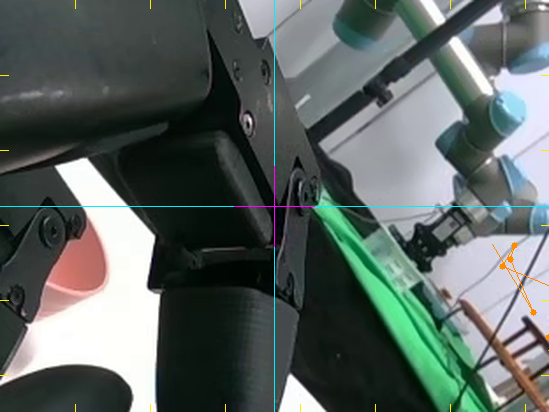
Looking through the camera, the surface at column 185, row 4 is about 3.7in away.
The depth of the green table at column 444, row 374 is 42.6in.
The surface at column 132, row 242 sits 23.4in from the camera.
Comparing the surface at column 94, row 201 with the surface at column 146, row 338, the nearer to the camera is the surface at column 146, row 338.
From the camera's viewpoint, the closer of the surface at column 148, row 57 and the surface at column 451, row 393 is the surface at column 148, row 57.
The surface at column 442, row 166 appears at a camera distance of 85.5in.
